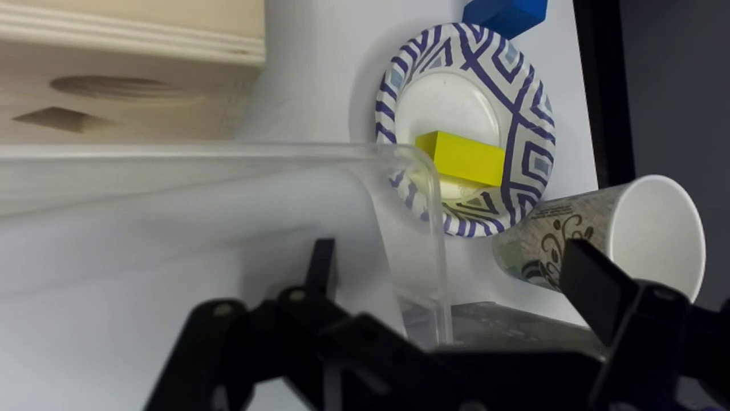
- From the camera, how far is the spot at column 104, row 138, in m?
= 0.224
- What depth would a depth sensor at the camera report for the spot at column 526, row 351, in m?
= 0.096
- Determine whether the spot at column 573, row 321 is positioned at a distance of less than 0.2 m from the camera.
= no
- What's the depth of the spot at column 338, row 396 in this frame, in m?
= 0.099
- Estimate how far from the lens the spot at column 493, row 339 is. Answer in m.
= 0.231
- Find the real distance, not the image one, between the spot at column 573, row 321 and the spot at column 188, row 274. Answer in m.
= 0.341
